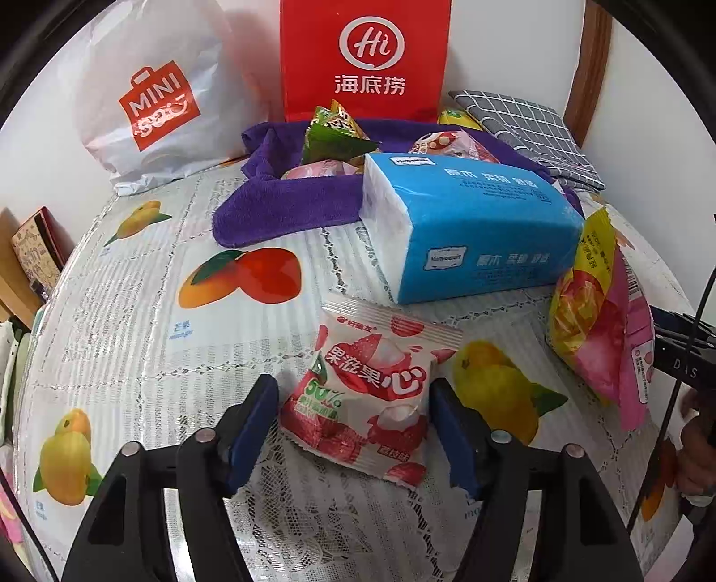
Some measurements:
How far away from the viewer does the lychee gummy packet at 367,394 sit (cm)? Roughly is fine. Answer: It's roughly 10 centimetres from the lens.
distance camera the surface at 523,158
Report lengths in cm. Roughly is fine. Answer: Close to 27 centimetres.
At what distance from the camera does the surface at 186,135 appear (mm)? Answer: The camera is 229 millimetres from the surface at 186,135.
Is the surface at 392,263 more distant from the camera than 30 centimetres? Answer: no
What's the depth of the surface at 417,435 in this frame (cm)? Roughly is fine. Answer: The depth is 10 centimetres.
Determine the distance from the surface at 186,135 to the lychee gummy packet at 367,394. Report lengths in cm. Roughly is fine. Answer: Roughly 34 centimetres.
